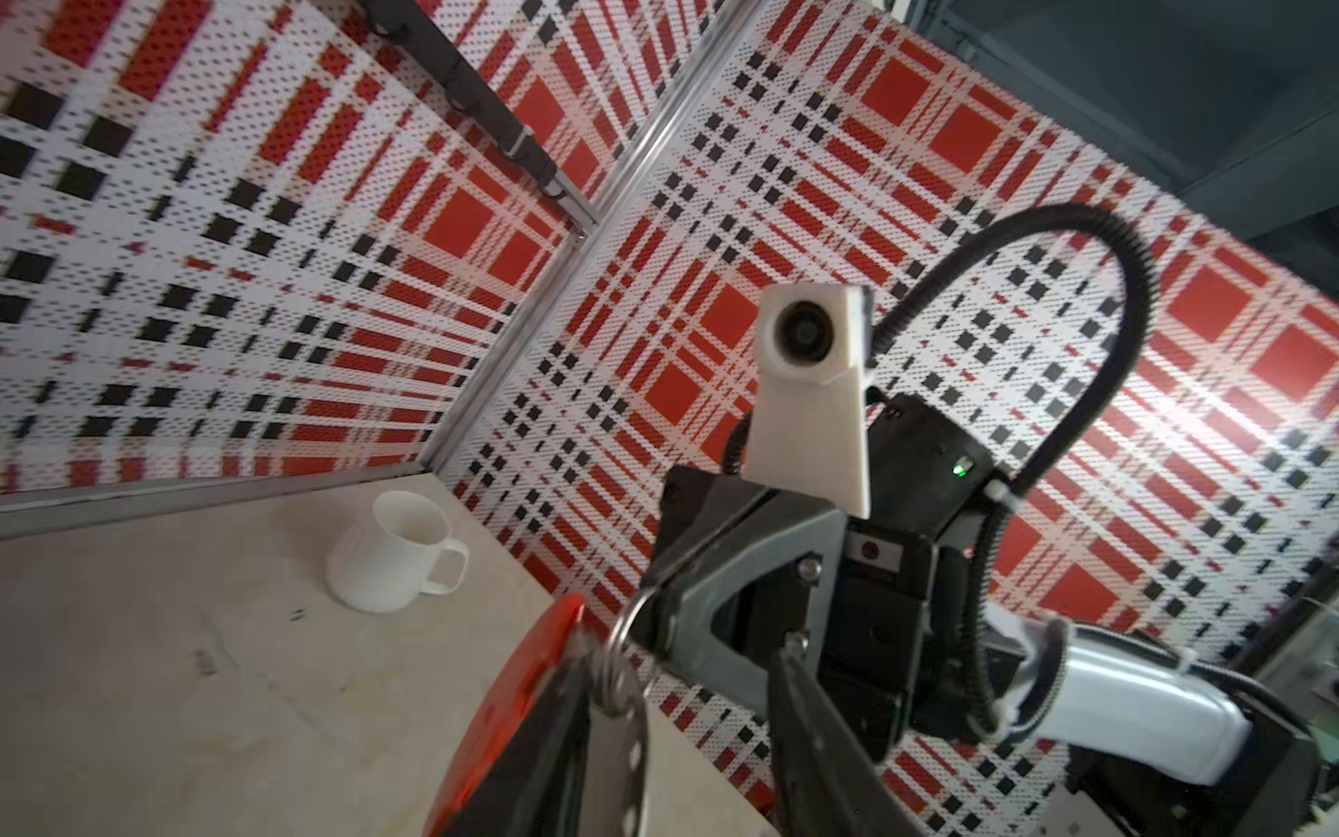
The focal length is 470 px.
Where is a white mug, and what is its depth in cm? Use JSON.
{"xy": [397, 538], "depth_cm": 45.7}
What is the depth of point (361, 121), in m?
0.402
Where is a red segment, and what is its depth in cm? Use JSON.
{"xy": [1206, 306], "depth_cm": 59.3}
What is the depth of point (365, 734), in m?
0.388
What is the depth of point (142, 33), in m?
0.282
